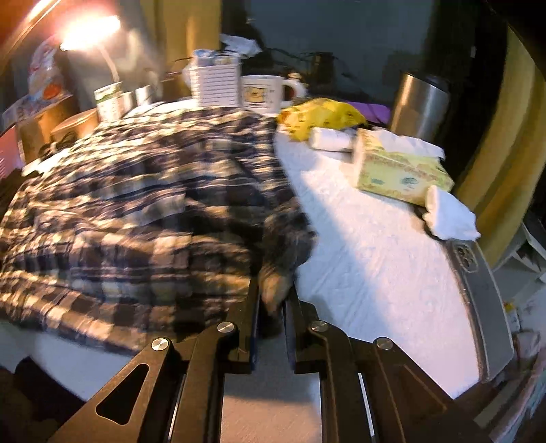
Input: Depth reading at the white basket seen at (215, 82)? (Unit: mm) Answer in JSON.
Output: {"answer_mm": 336}
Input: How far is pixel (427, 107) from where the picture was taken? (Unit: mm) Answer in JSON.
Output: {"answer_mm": 190}
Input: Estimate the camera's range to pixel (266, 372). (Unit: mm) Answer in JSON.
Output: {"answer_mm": 108}
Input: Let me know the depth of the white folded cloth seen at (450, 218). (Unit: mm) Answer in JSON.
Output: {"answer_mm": 168}
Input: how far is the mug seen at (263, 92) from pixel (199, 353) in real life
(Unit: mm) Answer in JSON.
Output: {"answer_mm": 447}
